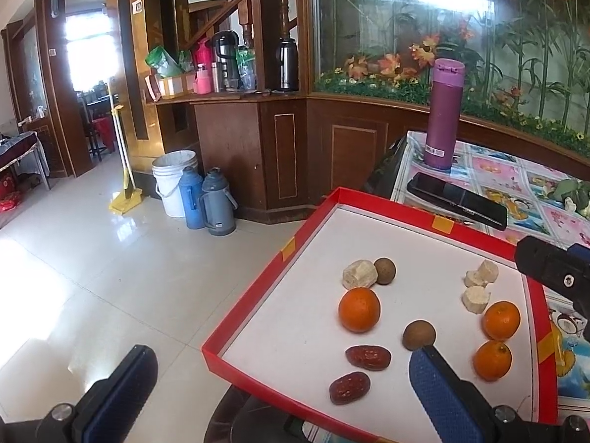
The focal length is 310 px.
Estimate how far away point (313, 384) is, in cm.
19.9
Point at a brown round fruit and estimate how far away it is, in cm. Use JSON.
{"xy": [384, 270], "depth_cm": 26.4}
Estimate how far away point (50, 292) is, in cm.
139.5
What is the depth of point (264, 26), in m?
1.234
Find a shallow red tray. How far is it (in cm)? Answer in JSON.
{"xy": [254, 313], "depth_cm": 24.8}
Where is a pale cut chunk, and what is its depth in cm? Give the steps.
Pixel: (358, 274)
Opposite edges: (341, 275), (377, 272)
Size in pixels = √((377 − 341)² + (275 − 272)²) = 36 px
Real size ≈ 3.2 cm
Distance from the camera = focal length × real size / size in pixels = 310 × 3.2 / 36 = 27.6 cm
